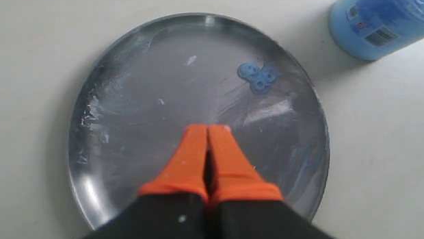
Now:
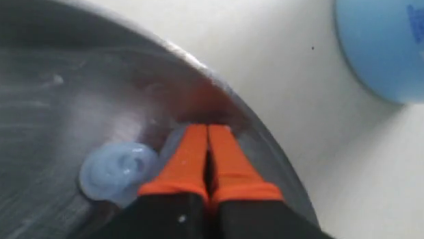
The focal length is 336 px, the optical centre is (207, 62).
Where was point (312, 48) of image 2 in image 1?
[322, 41]
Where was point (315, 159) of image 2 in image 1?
[324, 84]
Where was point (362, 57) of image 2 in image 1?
[342, 45]
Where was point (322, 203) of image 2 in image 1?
[327, 101]
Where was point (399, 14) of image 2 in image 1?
[347, 25]
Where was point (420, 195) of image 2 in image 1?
[385, 111]
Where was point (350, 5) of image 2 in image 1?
[336, 25]
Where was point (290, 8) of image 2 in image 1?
[312, 28]
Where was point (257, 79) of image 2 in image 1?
[297, 52]
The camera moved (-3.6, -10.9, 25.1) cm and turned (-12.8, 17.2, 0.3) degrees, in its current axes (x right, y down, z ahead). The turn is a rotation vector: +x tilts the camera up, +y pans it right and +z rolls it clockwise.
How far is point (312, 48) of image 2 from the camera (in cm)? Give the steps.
Same point in image 1: (322, 41)
Lens distortion: small
Corrected for the turn = (322, 41) rotated by (12.8, -17.2, -0.3) degrees = (219, -34)
Parallax in x = 219 − 312 = -93 px
Pixels from centre = 219 − 207 = 12 px
Depth = (focal length × move right − pixels from centre × move ahead) ÷ parallax = (336 × (-3.6) − 12 × 25.1) ÷ (-93) = (-1209.6 − 301.2) ÷ (-93) = -1510.8 ÷ (-93) = 16.2 cm
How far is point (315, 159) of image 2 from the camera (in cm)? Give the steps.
Same point in image 1: (324, 84)
Lens distortion: small
Corrected for the turn = (324, 84) rotated by (12.8, -17.2, -0.3) degrees = (219, 8)
Parallax in y = 8 − 159 = -151 px
Pixels from centre = 8 − 62 = -54 px
Depth = (focal length × move down − pixels from centre × move ahead) ÷ parallax = (336 × (-10.9) − (-54) × 25.1) ÷ (-151) = (-3662.4 − (-1355.4)) ÷ (-151) = -2307 ÷ (-151) = 15.3 cm
